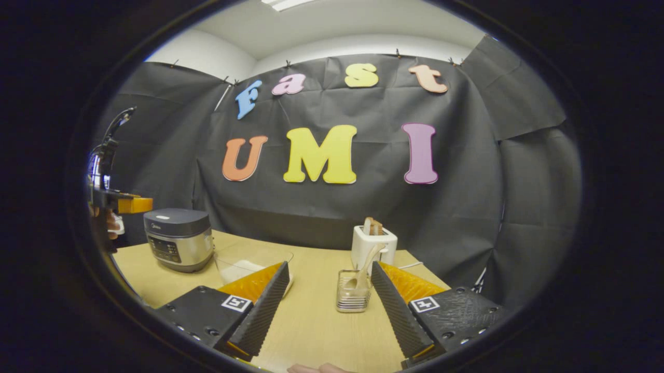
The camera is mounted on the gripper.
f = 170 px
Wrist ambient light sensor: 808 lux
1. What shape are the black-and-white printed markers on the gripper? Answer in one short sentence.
The markers are square.
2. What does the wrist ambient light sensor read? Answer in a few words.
808 lux
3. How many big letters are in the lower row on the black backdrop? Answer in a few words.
Three letters
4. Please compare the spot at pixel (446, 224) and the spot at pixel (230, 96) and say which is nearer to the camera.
The spot at pixel (446, 224) is closer.
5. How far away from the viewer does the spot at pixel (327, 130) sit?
The camera is 74.8 cm from the spot at pixel (327, 130).
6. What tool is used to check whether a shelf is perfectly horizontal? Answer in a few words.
A spirit level
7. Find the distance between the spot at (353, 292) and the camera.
The camera is 31.3 cm from the spot at (353, 292).
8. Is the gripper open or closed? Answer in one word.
Open
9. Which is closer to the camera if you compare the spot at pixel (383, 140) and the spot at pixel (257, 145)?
Pretty sure it's the spot at pixel (383, 140).
